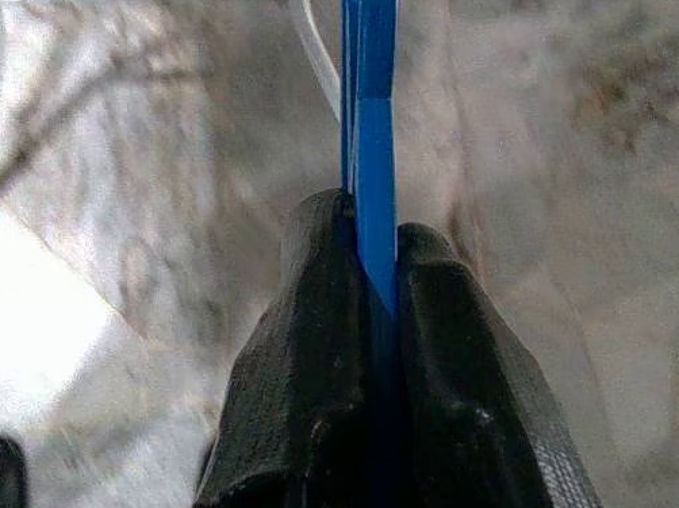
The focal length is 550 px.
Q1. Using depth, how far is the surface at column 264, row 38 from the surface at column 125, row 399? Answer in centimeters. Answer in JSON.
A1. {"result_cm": 51.0}

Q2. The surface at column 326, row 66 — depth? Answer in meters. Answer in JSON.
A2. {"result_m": 0.661}

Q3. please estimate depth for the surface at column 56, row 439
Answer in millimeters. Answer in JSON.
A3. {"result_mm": 626}

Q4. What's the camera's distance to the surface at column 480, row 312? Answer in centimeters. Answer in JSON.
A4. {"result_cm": 6.7}

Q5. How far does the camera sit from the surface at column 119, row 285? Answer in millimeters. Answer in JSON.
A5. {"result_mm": 667}

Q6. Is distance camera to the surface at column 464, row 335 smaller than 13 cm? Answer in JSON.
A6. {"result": true}

